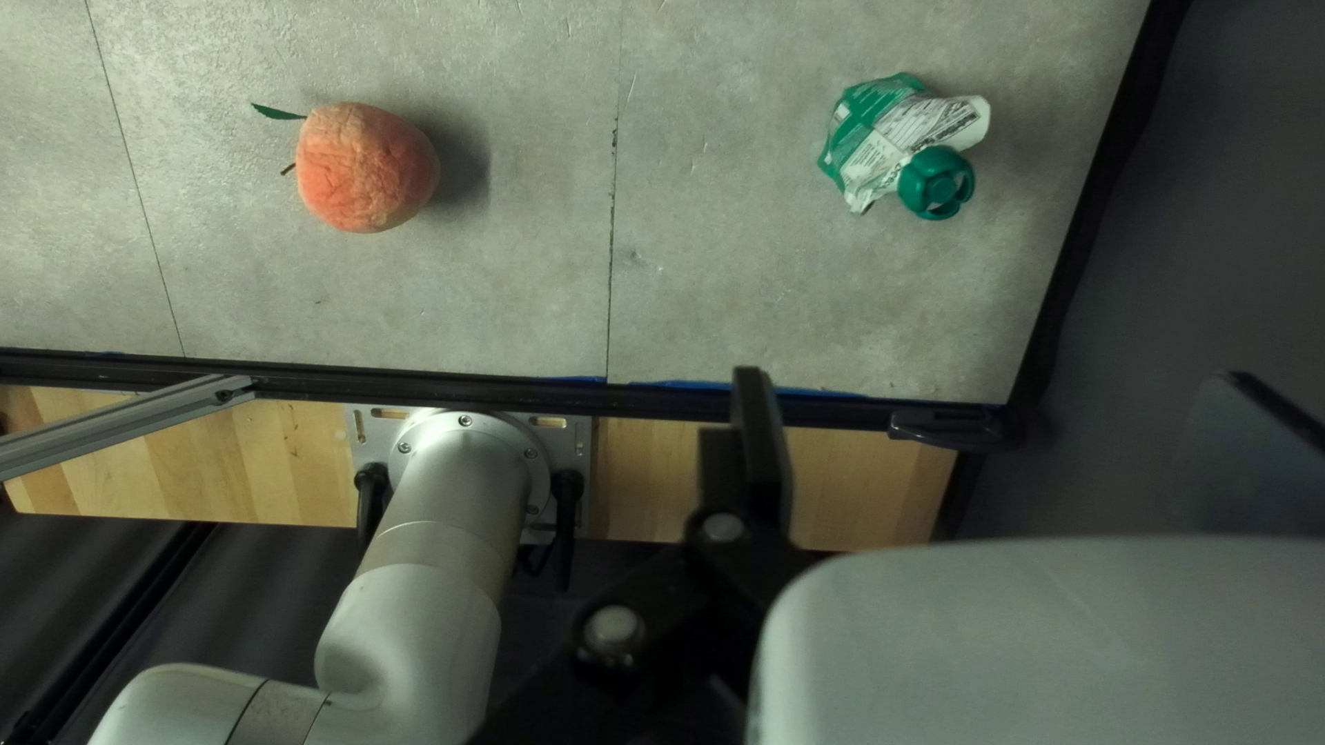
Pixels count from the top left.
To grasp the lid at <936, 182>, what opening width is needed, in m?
Somewhere near 0.031 m.
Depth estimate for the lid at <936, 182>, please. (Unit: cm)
The lid at <936, 182> sits about 32.2 cm away.
